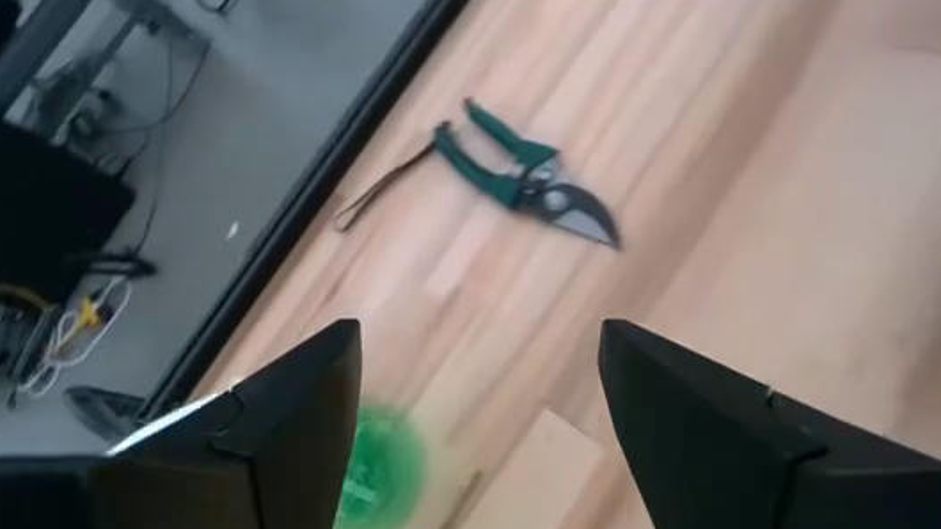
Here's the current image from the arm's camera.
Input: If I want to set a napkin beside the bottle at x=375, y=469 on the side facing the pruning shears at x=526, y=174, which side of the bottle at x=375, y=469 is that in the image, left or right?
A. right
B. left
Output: A
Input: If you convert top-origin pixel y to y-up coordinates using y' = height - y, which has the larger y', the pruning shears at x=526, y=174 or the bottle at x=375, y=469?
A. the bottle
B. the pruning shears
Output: B
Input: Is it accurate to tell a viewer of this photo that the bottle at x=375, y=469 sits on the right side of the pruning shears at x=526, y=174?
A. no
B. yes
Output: A
